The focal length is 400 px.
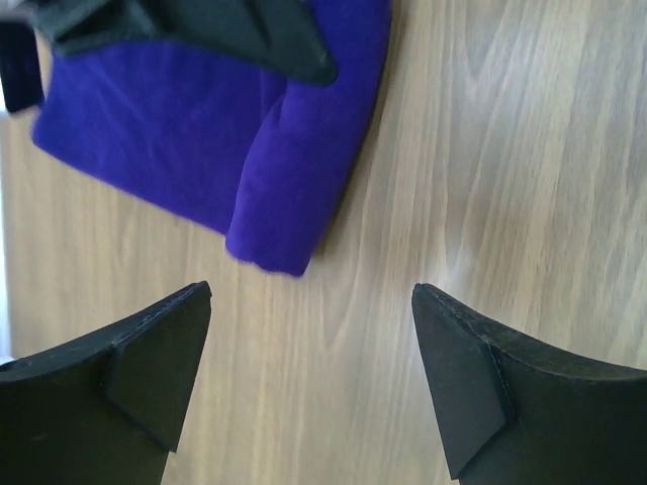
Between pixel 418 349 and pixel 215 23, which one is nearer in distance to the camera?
pixel 215 23

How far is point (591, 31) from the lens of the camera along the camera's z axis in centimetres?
17.0

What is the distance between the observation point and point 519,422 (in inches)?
2.79

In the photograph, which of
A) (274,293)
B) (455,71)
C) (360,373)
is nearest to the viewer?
(455,71)

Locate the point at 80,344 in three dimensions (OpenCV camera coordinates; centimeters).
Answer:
(-5.6, 2.2, 8.9)

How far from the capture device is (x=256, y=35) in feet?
0.593

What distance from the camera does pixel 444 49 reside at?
20.2 centimetres

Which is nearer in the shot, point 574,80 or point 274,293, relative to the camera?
point 574,80

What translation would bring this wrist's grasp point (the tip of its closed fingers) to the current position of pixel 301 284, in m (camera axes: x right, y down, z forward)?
(-0.011, 0.008, 0.114)

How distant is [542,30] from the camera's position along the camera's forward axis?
0.179m

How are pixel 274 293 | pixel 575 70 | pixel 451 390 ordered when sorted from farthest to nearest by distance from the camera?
pixel 274 293, pixel 575 70, pixel 451 390

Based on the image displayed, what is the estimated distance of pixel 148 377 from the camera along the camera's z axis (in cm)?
10.0

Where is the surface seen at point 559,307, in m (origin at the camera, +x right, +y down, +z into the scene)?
(0.112, 0.029, 0.189)

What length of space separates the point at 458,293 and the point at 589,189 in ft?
0.257

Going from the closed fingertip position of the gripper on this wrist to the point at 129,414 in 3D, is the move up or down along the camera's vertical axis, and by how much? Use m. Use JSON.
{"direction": "down", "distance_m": 0.022}

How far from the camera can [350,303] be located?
0.809 ft

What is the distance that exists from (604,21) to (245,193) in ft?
0.601

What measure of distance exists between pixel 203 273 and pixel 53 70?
0.239 meters

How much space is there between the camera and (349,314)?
248 millimetres

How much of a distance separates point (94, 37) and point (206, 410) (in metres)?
0.277

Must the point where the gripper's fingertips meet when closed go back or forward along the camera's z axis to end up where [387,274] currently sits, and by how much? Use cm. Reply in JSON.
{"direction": "forward", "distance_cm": 8.3}

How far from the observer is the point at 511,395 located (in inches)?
2.91

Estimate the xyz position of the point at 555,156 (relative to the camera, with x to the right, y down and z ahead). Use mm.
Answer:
(107, -43, 182)

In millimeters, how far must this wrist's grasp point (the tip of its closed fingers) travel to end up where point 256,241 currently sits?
77

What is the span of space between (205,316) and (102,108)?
0.282m

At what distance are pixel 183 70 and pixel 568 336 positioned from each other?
29.9cm

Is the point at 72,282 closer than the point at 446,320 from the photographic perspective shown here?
No
